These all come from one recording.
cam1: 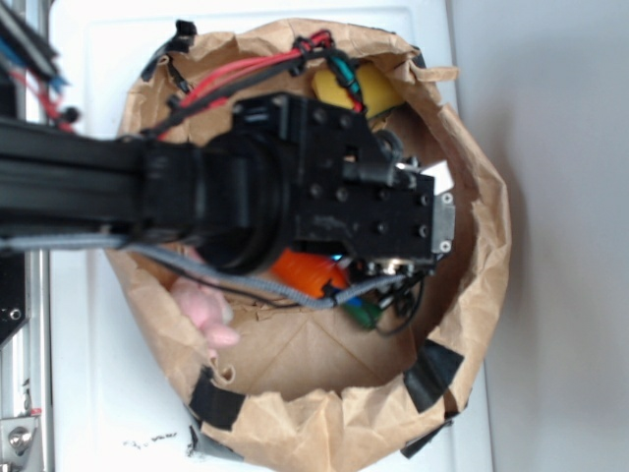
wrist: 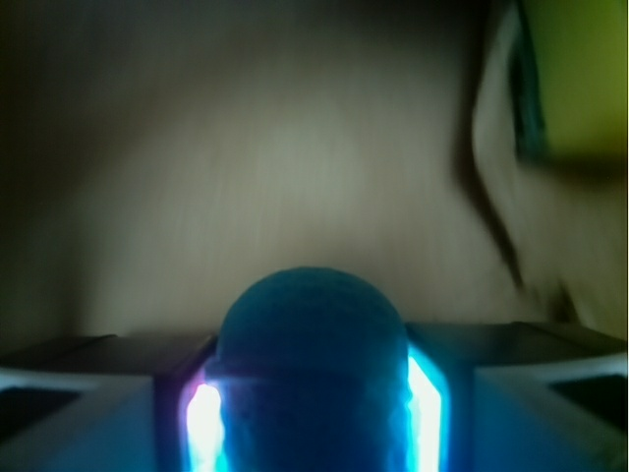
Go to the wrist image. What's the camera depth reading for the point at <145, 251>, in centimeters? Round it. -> 8 centimetres
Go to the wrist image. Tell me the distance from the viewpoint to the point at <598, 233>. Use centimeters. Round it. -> 8 centimetres
